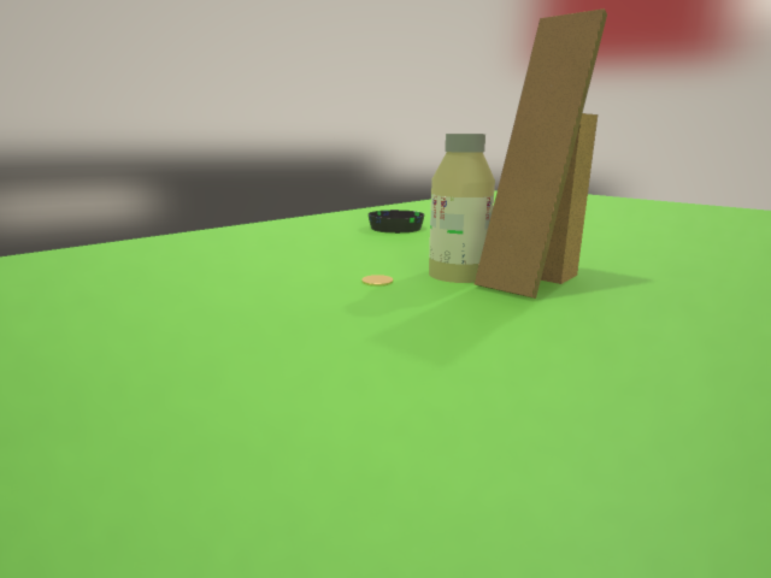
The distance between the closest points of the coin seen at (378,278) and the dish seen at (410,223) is 18.2 cm.
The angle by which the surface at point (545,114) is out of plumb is 21°.
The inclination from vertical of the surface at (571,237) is 1°.
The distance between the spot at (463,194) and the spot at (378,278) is 9.1 cm.
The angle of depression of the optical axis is 18°.
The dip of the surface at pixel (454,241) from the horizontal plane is 90°.
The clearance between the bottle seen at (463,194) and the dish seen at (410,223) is 15.1 cm.
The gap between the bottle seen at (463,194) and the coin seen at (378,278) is 3.3 cm.
